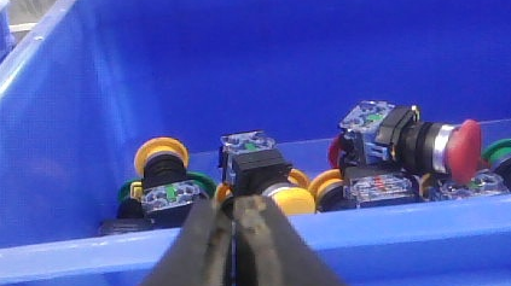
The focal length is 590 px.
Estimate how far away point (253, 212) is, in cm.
10.9
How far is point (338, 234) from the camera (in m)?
0.169
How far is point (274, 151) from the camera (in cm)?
39.4
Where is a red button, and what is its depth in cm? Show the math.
Location: (462, 149)
Edge pixels: (463, 122), (463, 184)
Span in the image = 184 - 122 = 62 px
True span ≈ 3.7 cm
Depth = focal length · true span / span in the image = 590 · 3.7 / 62 = 35.2 cm
